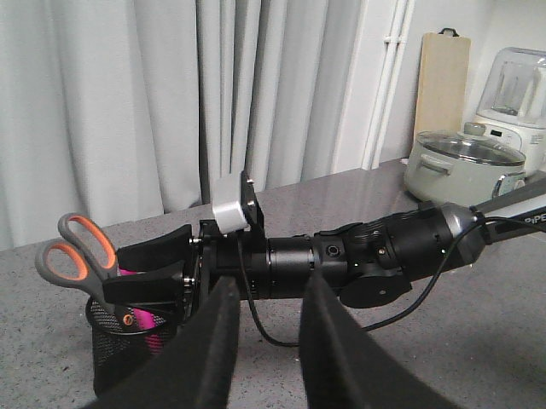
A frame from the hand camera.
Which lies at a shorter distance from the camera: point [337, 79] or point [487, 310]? point [487, 310]
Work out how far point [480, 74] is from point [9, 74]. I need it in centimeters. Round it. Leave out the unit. 138
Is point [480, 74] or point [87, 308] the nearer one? point [87, 308]
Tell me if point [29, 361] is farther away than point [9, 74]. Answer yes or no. no
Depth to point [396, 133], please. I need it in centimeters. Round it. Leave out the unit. 127
